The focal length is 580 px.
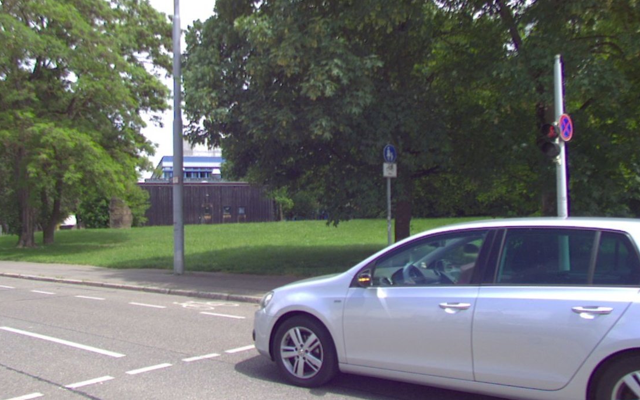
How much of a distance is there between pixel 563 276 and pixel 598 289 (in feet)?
0.83

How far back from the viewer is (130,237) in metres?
34.7

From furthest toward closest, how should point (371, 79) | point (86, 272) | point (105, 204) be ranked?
point (105, 204), point (86, 272), point (371, 79)

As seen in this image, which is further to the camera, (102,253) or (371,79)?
(102,253)

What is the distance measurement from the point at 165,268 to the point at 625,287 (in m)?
15.5

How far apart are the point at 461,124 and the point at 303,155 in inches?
182

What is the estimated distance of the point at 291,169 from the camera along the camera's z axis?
16.1 m

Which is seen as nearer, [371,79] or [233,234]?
[371,79]

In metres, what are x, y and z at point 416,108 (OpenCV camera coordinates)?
(2.24, -2.09, 14.10)

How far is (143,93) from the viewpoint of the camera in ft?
101

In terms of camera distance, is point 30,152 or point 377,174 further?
point 30,152

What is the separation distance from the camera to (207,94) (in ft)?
42.2

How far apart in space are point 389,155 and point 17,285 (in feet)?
31.9

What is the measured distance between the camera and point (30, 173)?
2852 centimetres

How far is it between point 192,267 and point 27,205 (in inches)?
638

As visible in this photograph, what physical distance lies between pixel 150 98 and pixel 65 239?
1060 centimetres

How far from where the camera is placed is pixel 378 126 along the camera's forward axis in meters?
13.8

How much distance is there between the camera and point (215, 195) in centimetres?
5663

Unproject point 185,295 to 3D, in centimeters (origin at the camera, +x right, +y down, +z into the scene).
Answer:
(-288, 197, 1215)

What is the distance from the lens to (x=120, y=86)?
24949 millimetres

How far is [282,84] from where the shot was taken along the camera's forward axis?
485 inches

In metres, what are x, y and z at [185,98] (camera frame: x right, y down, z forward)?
(-3.73, -2.72, 15.79)

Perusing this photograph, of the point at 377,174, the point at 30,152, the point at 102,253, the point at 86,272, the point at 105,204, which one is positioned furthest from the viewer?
the point at 105,204
